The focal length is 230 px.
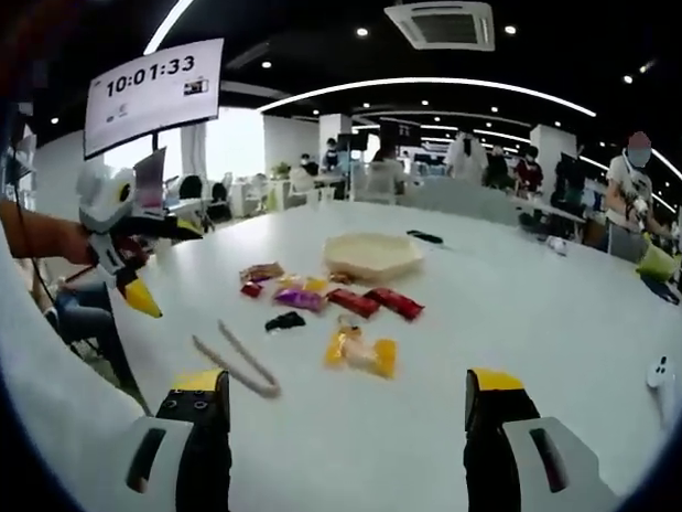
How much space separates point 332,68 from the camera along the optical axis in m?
3.264

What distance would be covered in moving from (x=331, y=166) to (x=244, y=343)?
188.22 inches

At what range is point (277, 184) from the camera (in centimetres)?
399.3

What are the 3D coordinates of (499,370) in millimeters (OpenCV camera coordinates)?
(182, 131, 199)

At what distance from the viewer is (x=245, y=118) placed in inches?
177.35

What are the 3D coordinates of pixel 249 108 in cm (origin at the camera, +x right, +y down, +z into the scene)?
(-222.2, -355.8, 448.6)

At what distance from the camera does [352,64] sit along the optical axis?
3051mm

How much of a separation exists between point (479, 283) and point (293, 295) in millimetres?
347

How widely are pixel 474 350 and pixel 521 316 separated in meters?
0.139

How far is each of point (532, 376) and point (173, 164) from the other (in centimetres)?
526.8

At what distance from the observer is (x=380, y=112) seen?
5.193m

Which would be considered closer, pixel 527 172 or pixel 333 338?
pixel 333 338

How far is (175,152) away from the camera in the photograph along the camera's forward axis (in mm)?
3459

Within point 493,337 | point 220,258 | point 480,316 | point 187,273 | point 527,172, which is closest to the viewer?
point 493,337

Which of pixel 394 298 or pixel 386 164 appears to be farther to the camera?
pixel 386 164

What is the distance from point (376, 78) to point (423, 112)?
1.753 meters

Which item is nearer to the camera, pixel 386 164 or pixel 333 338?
pixel 333 338

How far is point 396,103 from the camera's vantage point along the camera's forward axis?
4717 millimetres

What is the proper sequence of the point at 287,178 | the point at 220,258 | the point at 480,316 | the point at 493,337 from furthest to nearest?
1. the point at 287,178
2. the point at 220,258
3. the point at 480,316
4. the point at 493,337

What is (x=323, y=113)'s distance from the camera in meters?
5.589

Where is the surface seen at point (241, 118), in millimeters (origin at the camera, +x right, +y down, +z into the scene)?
(-2351, -3245, 4440)

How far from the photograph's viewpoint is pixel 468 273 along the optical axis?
1.429 ft
